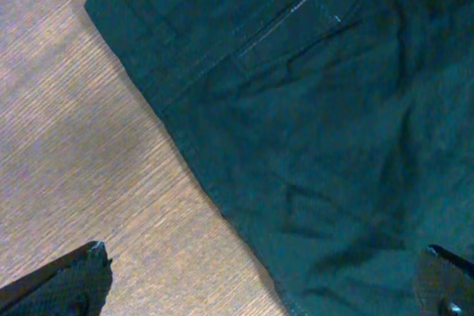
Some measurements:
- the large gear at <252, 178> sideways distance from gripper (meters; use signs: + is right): can't see any large gear
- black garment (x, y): <376, 111>
